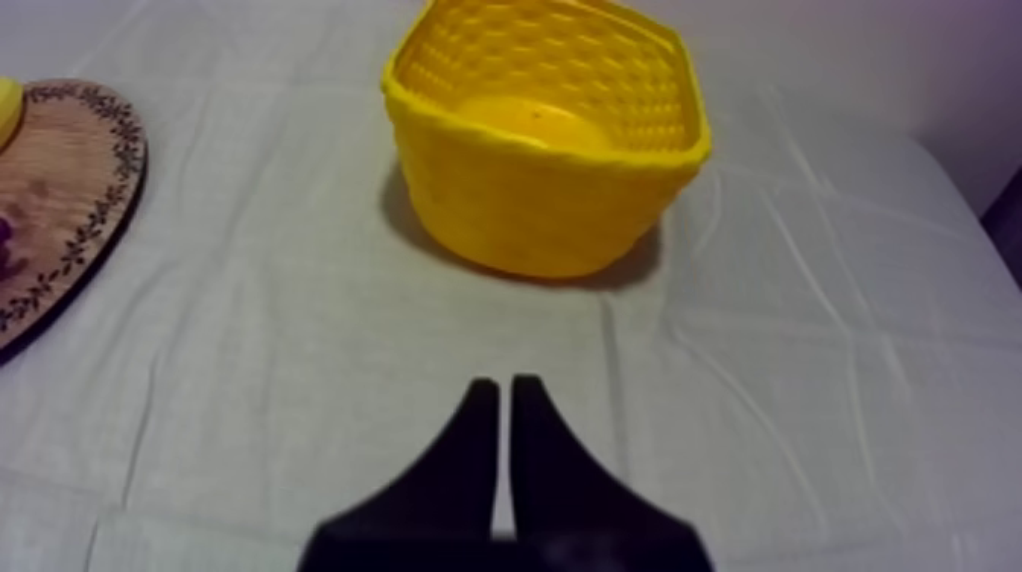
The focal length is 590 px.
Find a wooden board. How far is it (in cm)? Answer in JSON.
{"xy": [69, 183], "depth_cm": 31.2}
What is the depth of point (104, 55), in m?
0.416
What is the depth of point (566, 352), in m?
0.324
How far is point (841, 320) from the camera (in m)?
0.394
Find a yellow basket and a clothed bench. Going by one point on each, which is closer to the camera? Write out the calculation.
Yellow basket: pixel (531, 212), depth ≈ 29.9 cm
Clothed bench: pixel (793, 350), depth ≈ 36.3 cm
Compare the depths: 29.9 < 36.3
Closer to the camera: yellow basket
